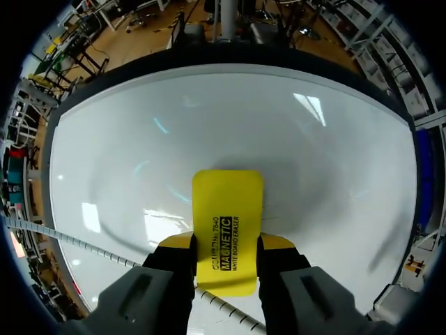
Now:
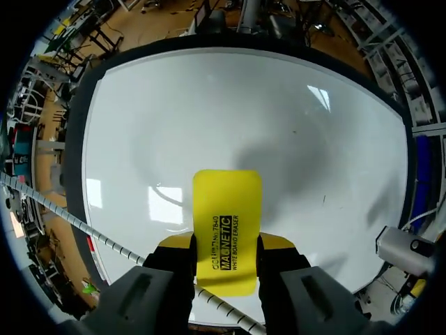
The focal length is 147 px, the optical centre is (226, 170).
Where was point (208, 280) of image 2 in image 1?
moved
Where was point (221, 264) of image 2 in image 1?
moved
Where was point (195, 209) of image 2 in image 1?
moved
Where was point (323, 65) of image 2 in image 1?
[310, 72]
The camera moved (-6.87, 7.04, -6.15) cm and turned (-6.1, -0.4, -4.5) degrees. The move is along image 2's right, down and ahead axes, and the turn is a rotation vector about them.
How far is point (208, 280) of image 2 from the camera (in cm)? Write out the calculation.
In image 1: it moved, so can't triangulate
Depth by eye ~ 8.4 cm
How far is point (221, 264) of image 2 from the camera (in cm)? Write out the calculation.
In image 1: it moved, so can't triangulate
Depth by eye ~ 8.6 cm
